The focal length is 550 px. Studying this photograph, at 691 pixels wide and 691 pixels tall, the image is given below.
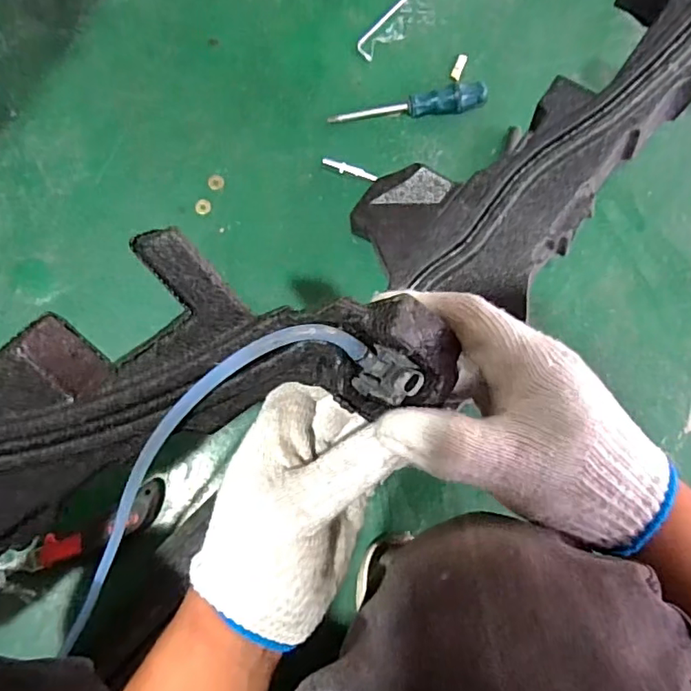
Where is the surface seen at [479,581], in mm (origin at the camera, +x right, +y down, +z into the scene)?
(50, 89, 206)

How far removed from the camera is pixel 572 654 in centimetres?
18.4

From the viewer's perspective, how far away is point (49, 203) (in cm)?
63.1

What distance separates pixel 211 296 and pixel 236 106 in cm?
45.7

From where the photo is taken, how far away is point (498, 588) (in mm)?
202

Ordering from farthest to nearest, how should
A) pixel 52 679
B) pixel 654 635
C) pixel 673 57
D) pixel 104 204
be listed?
pixel 104 204
pixel 673 57
pixel 52 679
pixel 654 635

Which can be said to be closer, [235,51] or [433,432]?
[433,432]

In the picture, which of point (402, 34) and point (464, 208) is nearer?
point (464, 208)

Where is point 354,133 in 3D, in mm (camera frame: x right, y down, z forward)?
(11, -261, 672)

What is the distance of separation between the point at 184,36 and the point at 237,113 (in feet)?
0.390

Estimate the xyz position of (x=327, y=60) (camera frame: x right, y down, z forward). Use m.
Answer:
(-0.023, -0.357, 0.680)

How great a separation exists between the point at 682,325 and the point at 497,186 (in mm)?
334

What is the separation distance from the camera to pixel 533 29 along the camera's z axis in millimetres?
715

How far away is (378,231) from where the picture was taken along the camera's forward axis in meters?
0.588

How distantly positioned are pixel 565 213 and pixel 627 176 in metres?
0.247

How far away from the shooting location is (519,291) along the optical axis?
52.6 cm

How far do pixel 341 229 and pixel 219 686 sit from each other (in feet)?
1.640

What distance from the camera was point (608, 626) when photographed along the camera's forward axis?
0.194 m

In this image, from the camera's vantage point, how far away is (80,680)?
38.5cm

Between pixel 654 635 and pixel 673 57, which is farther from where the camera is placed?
pixel 673 57

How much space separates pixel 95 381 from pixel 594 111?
18.89 inches

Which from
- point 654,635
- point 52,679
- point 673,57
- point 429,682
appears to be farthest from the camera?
point 673,57

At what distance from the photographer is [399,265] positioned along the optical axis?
0.572 metres
